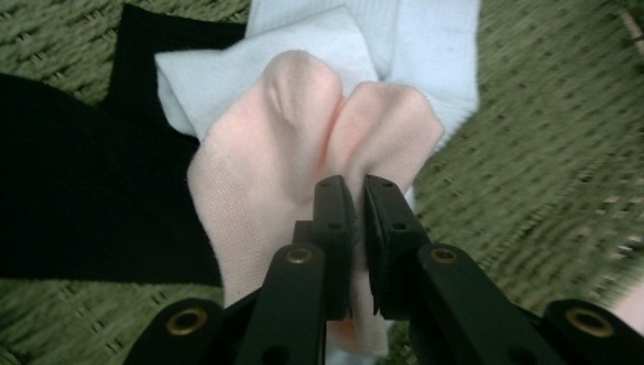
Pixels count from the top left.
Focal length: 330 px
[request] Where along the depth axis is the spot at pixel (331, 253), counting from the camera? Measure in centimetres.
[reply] About 7.5cm from the camera.
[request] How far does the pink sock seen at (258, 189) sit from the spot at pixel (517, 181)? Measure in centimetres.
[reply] I get 16.1cm.
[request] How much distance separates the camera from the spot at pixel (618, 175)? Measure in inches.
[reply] I'd estimate 7.2in.
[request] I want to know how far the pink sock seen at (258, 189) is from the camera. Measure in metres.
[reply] The camera is 0.104m from the pink sock seen at (258, 189).
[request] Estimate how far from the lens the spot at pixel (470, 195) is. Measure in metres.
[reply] Estimated at 0.186m.
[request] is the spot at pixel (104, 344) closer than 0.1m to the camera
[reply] No
